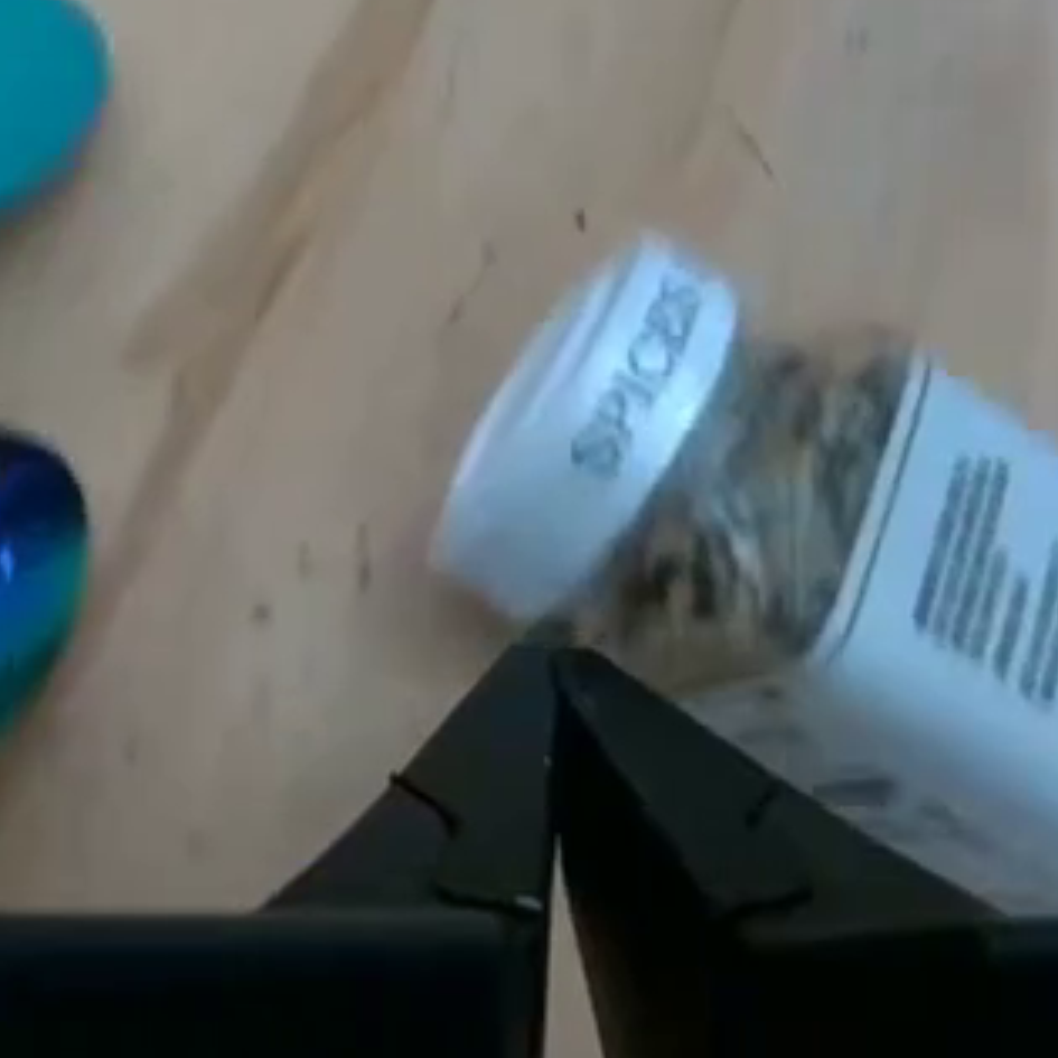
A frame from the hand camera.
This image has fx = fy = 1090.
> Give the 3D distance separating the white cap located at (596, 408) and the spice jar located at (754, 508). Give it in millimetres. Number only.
19
